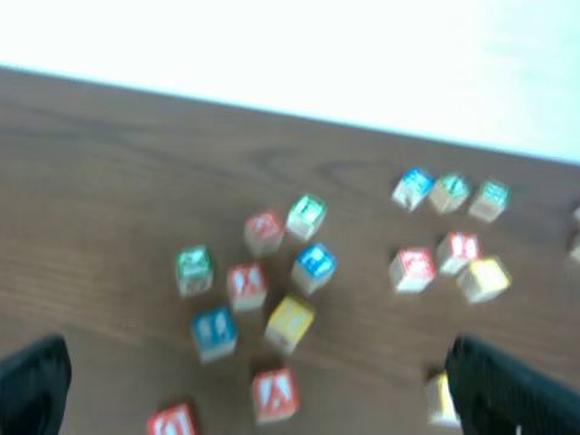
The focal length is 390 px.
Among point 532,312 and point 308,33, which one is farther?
point 308,33

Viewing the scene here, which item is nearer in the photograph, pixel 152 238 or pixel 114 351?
pixel 114 351

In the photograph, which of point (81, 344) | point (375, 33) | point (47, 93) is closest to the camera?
point (81, 344)

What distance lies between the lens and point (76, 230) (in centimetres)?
39.4

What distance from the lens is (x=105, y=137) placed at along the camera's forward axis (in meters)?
0.48

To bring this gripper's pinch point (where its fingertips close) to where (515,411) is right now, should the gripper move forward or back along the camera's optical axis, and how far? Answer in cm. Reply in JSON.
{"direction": "back", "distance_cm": 2.3}

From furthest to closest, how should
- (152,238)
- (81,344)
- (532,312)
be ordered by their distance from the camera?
1. (532,312)
2. (152,238)
3. (81,344)

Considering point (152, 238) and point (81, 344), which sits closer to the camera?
point (81, 344)

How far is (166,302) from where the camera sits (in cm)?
36.5

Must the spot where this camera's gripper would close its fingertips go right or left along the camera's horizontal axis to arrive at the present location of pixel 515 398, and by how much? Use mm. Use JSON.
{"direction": "right", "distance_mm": 49}

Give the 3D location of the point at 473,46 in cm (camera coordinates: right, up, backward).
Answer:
(21.0, 19.8, -47.1)

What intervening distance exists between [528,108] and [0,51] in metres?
0.72

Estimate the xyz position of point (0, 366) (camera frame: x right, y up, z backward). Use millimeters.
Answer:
(-55, -28, -69)

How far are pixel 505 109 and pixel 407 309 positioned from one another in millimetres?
312

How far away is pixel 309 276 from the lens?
0.38 meters

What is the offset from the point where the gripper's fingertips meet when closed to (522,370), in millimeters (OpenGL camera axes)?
(53, 5, 17)

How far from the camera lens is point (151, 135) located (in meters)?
0.49

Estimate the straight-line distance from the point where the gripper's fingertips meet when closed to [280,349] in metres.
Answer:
0.28

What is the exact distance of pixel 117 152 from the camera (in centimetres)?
46.6

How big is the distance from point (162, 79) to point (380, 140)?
0.31 metres

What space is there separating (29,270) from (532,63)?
59.8cm

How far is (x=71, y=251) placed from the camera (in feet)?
1.24

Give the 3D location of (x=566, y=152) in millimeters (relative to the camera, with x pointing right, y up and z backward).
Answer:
(387, 91, -585)

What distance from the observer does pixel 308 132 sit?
54.4cm

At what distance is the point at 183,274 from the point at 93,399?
4.89 inches

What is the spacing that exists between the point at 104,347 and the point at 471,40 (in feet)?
1.66

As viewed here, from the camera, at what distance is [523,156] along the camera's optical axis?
0.59m
